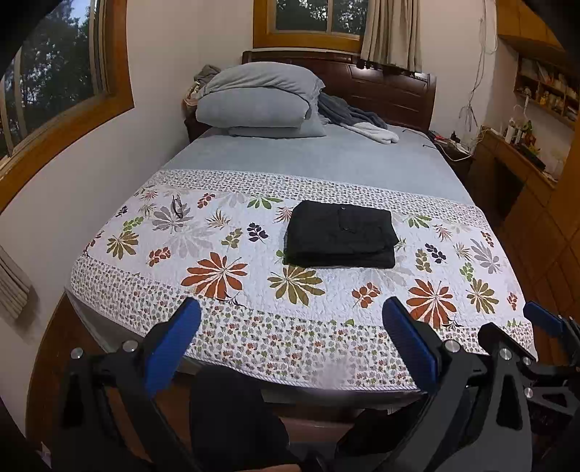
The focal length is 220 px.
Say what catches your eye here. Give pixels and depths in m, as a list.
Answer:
- black pants (340, 234): 0.639 m
- floral quilt (225, 254): 0.650 m
- dark wooden headboard (392, 86): 1.545 m

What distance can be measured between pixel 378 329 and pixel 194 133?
2264mm

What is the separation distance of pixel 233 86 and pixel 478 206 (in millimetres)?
2616

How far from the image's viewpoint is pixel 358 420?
0.640 meters

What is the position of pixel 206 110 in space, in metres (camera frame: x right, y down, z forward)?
(-0.533, -0.808, 1.164)

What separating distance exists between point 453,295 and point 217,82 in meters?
1.624

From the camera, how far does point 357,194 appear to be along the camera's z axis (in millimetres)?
905

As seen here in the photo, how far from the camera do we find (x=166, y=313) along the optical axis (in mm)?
489

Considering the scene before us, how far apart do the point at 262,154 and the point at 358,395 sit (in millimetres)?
1140

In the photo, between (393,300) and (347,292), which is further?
(347,292)

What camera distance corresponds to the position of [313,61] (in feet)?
5.098

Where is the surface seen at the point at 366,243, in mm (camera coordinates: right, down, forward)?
(217, 13, 619)

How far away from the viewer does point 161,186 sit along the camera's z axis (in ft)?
2.930

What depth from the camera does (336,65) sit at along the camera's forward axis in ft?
5.064

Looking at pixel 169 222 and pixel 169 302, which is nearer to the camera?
pixel 169 302

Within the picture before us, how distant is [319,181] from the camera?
96.9cm

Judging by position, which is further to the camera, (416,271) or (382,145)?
(382,145)

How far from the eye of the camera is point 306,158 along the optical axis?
3.666 feet
